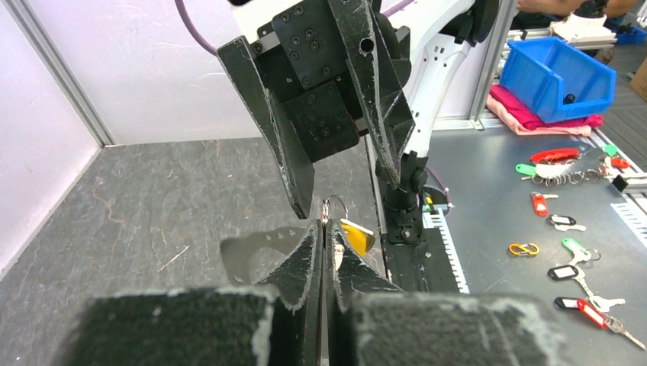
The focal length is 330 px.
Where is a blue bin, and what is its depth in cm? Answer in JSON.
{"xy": [548, 74], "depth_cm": 75.8}
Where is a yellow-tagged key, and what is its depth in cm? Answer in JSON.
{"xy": [360, 236], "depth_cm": 16.2}
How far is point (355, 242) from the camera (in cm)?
16.1
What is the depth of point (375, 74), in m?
0.179
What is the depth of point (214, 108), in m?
0.865
